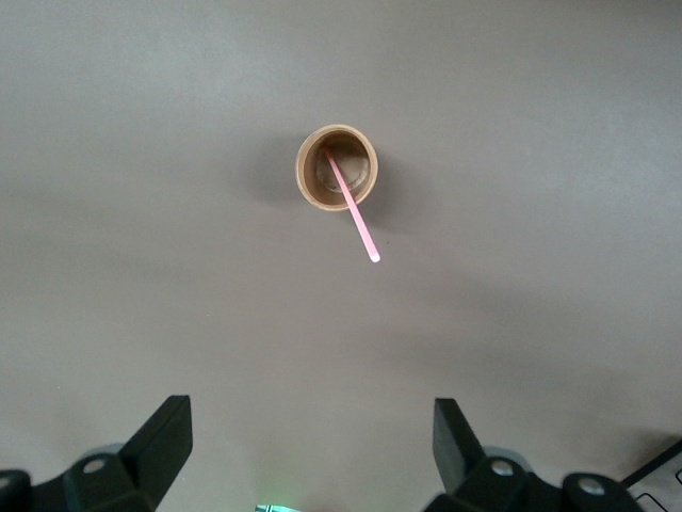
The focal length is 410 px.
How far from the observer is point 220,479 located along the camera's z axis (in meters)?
0.639

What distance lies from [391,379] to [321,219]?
9.74 inches

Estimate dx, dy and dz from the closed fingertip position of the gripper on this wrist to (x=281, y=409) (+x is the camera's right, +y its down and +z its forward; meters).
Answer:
(-0.080, 0.163, 0.441)

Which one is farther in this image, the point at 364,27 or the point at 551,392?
the point at 551,392

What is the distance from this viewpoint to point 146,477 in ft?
0.385

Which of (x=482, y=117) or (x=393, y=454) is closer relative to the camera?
(x=482, y=117)

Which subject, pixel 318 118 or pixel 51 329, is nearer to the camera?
pixel 318 118

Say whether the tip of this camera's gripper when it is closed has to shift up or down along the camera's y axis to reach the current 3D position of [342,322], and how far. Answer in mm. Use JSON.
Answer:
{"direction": "down", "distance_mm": 30}

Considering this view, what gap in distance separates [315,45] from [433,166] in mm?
203

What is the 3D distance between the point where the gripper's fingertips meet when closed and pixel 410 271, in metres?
0.399

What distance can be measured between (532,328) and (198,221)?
47.1 cm

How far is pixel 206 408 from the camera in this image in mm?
610

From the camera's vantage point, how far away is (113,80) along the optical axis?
50.8 cm

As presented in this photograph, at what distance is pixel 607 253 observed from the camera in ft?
1.737

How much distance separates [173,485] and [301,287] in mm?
395

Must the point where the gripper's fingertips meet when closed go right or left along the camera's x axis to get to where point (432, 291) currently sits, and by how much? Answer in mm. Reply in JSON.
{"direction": "right", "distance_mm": 129}

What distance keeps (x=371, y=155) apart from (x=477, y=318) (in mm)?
284

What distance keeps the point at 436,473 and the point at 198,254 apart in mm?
474

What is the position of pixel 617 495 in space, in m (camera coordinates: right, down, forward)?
(0.062, 0.054, 0.092)

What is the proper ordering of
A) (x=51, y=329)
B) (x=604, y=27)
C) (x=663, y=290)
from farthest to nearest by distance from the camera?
(x=51, y=329) > (x=663, y=290) > (x=604, y=27)

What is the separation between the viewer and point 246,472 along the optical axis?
63.4 cm

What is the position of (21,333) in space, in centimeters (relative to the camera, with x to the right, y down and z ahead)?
(-46.9, 11.0, 59.5)

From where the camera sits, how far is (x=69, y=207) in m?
0.548

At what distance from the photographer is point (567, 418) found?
587 mm

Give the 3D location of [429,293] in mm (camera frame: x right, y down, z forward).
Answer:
(116, 48, 554)

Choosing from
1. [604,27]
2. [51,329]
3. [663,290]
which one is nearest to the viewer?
[604,27]

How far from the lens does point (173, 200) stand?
540 millimetres
